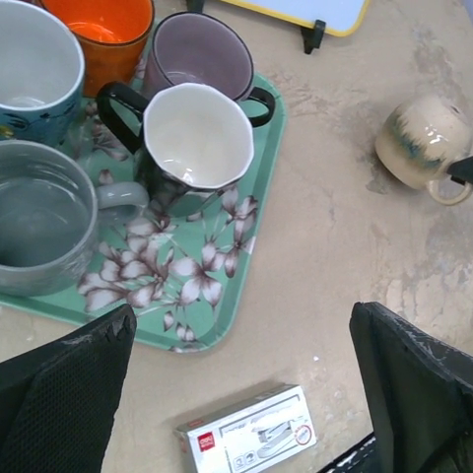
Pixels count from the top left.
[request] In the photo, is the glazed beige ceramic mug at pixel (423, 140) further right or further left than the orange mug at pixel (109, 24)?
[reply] Right
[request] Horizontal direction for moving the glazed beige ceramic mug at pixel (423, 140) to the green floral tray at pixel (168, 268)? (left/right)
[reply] Left
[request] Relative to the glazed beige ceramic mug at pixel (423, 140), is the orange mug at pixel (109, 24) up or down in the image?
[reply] Up
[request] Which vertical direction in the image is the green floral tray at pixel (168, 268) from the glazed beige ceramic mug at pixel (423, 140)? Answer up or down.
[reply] Down
